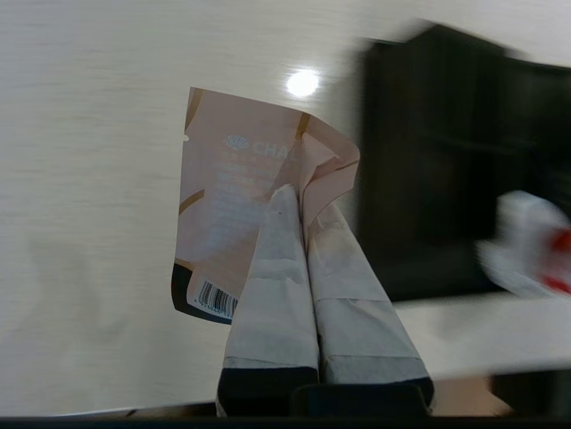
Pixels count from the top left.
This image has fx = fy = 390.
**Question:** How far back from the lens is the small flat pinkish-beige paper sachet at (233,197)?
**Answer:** ~13.4 cm.

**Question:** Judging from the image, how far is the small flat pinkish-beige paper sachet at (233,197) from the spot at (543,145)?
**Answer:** ~41.1 cm.

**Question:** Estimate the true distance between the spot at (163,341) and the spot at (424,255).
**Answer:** ~26.6 cm.

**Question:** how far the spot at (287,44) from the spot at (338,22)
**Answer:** ~5.5 cm.

